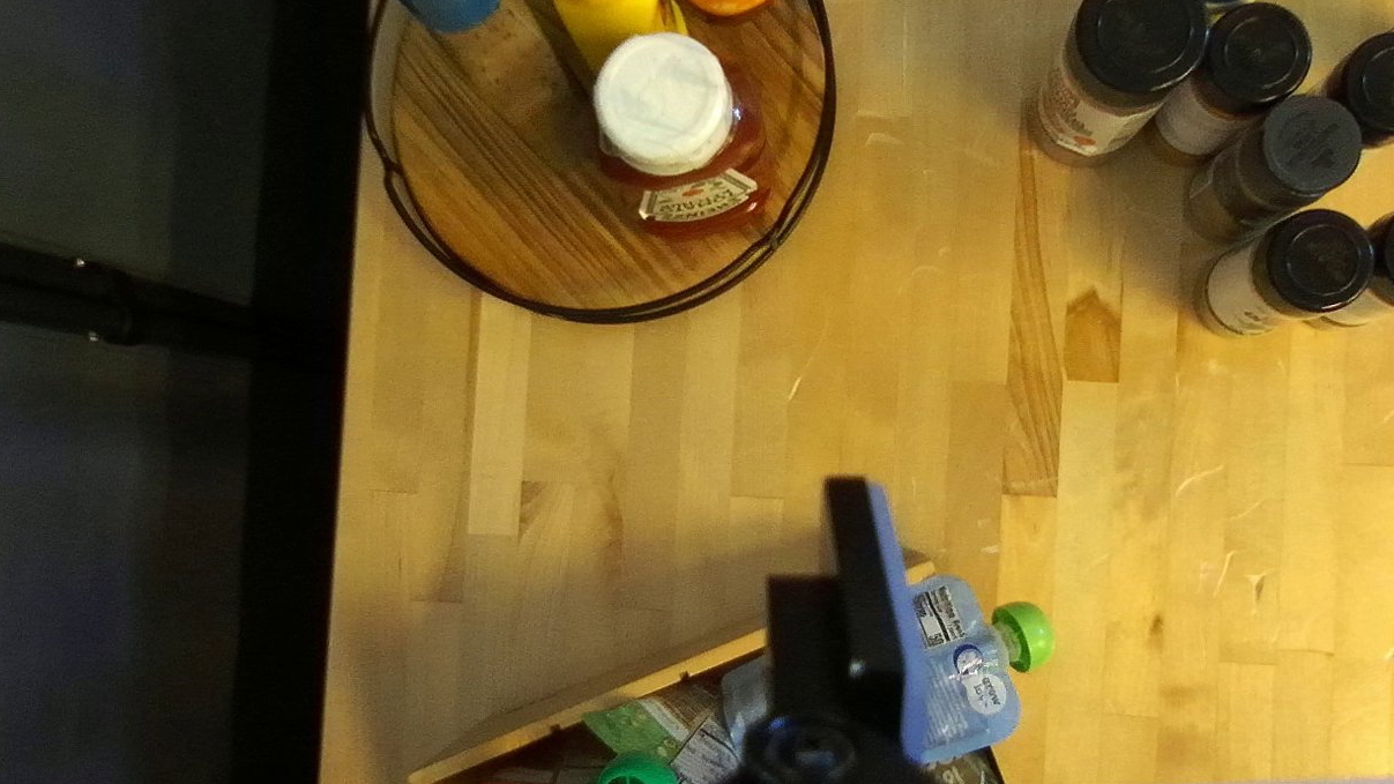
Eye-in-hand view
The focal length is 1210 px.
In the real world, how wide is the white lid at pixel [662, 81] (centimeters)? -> Around 5.3 cm.
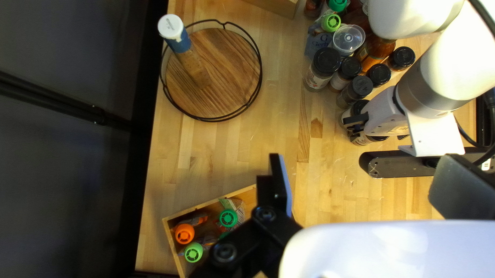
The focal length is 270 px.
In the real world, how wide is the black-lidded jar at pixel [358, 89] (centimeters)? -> Around 3.9 cm.
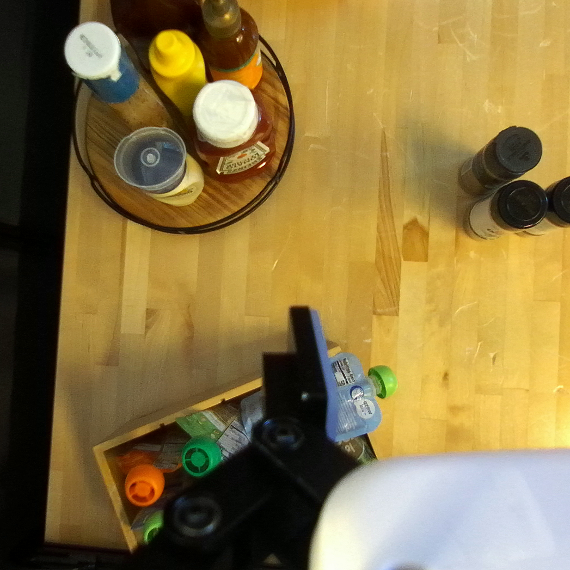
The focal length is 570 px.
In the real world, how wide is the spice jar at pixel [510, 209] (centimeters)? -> Around 4.1 cm.
